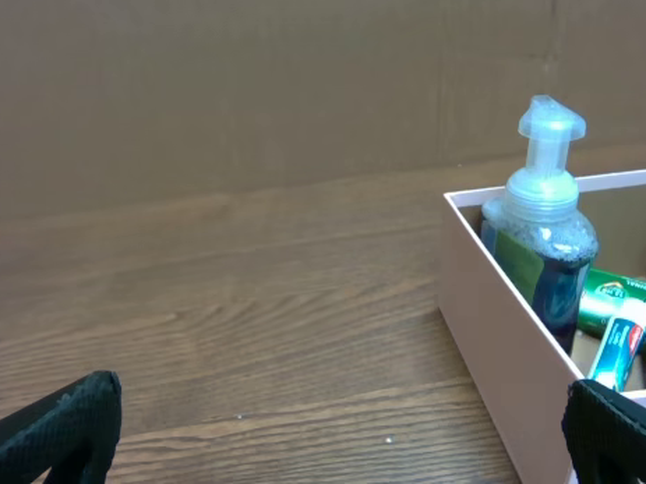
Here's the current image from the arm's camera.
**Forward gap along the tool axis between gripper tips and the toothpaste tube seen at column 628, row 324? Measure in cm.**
Looks like 16.2cm.

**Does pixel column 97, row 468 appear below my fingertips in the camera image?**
Yes.

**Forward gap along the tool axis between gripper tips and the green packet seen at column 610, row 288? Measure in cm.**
Looks like 20.7cm.

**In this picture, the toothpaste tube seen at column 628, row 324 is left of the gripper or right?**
Going by the photo, right.

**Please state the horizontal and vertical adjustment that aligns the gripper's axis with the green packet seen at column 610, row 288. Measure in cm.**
The gripper should go 19.3cm right and 10.7cm down.

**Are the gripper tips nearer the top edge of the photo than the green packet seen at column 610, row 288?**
No.

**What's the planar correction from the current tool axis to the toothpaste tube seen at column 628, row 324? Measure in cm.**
You'd move 18.0cm right and 10.5cm down.

